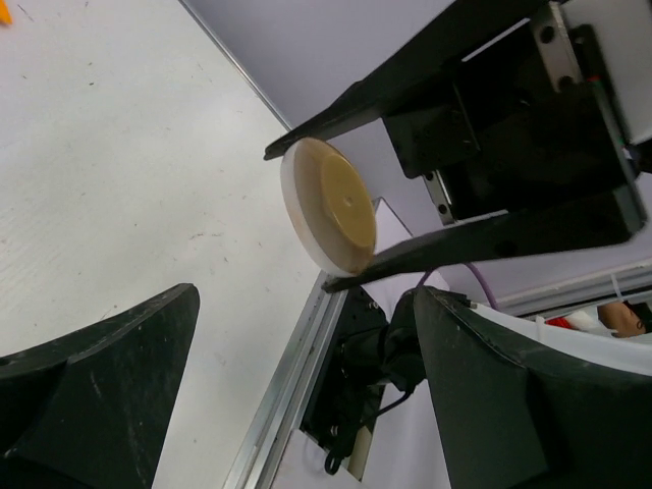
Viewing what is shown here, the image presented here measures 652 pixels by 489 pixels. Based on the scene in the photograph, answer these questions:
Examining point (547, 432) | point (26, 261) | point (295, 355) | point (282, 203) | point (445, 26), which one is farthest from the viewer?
point (282, 203)

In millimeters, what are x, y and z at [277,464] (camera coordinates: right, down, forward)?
(-36, 192, 355)

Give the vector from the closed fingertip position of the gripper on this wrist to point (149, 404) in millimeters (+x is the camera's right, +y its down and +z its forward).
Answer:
(-41, 26, -40)

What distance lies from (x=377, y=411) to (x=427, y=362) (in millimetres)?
363

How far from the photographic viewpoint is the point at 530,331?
1.103 feet

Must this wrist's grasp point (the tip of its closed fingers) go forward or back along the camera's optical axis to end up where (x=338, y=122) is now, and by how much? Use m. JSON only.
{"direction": "forward", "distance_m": 0.023}

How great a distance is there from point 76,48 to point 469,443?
424mm

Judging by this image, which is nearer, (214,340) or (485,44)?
(485,44)

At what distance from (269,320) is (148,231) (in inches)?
5.73

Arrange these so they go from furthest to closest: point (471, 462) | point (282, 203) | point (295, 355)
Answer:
point (282, 203) → point (295, 355) → point (471, 462)

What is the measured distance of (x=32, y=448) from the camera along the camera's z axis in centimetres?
6.6

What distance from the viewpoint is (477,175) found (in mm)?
196

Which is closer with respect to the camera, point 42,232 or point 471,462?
point 471,462

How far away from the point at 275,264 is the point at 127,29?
11.15 inches

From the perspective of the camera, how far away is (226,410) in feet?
1.11

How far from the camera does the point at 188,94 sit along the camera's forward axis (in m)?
0.43

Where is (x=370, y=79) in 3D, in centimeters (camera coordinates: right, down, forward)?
(2.2, -7.0, 16.7)

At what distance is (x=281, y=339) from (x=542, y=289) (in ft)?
1.53

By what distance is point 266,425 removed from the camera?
362mm

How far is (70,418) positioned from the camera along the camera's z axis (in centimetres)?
7.6

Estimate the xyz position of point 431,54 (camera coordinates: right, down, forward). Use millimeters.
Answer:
(45, -77, 158)

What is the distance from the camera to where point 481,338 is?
9.1 centimetres

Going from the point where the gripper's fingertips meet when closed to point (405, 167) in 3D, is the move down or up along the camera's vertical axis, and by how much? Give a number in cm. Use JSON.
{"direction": "up", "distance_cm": 6.2}

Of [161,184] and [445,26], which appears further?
[161,184]

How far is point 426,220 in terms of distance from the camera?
66.2 cm

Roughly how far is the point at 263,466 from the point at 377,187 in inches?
17.17

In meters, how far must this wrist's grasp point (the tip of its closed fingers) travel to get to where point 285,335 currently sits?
0.28
